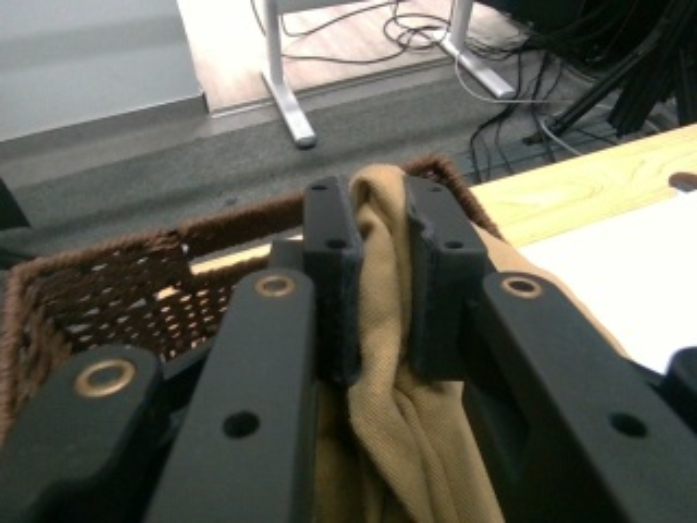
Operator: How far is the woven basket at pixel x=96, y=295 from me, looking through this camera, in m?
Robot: Somewhere near 0.275 metres.
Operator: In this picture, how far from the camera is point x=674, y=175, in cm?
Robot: 51.7 centimetres, roughly.
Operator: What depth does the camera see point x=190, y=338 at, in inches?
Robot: 13.4 inches, roughly.
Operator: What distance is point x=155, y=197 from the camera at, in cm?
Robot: That's 139.9 centimetres.
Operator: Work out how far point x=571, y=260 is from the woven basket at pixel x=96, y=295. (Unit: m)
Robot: That's roughly 0.368 metres.
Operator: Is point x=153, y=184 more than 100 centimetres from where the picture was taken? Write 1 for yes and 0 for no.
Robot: 1
